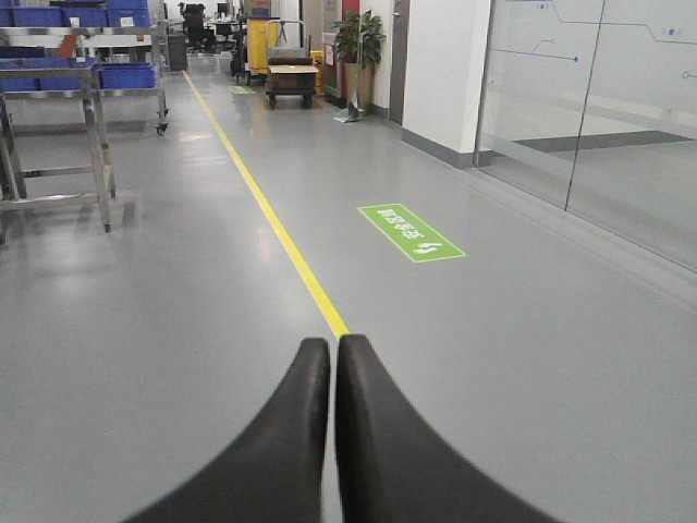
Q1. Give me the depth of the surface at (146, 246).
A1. That's 2.470 meters.

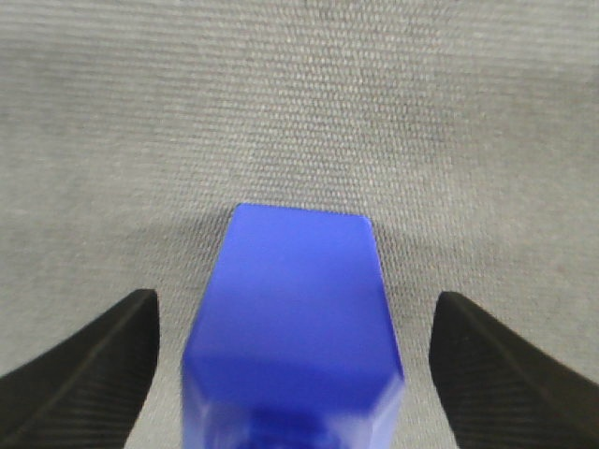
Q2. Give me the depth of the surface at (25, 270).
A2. That's 0.172 meters.

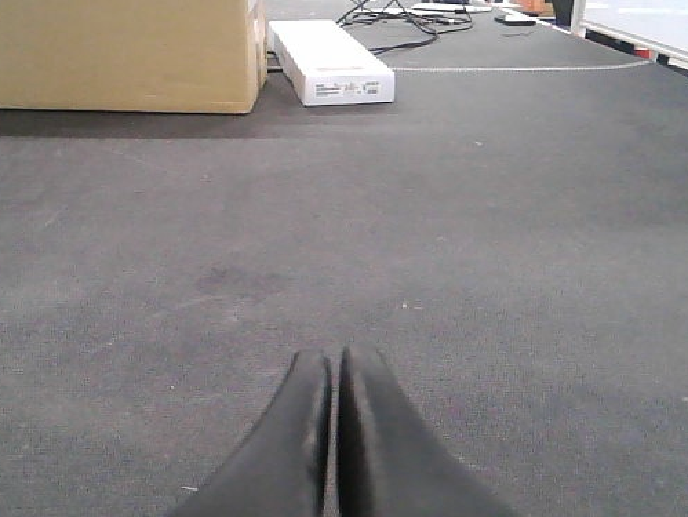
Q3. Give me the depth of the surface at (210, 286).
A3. That's 0.515 meters.

